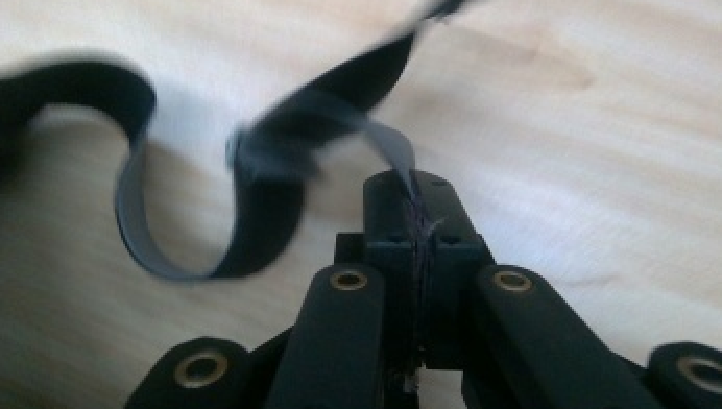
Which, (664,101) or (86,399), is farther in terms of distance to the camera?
(664,101)

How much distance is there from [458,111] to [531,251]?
1.89 inches

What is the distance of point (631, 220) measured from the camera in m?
0.13

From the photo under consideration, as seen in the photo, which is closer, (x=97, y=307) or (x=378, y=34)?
(x=97, y=307)

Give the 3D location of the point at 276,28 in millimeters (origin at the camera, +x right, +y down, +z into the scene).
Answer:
(-28, -59, 149)

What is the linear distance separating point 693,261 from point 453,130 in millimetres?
79

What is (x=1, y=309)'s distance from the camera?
119 millimetres

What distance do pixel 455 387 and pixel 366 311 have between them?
4.7 centimetres

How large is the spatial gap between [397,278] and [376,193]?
0.088 feet

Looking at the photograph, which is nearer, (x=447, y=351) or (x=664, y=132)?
(x=447, y=351)

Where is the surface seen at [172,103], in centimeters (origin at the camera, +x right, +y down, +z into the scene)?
(-5.9, -3.2, 13.9)

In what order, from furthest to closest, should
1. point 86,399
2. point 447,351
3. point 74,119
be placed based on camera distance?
point 74,119 → point 86,399 → point 447,351

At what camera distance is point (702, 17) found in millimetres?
158

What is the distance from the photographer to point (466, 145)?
5.48 inches

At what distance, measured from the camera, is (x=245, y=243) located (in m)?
0.13

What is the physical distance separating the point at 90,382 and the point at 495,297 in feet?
0.34

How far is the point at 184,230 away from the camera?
0.13 m

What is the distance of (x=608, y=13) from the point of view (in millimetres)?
157

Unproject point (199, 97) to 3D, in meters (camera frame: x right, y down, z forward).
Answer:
(-0.051, -0.034, 0.140)

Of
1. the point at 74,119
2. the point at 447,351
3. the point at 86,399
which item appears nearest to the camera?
the point at 447,351

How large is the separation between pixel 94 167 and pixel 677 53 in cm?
19.2

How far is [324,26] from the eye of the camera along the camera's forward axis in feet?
0.49

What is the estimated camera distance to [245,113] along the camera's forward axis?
139mm
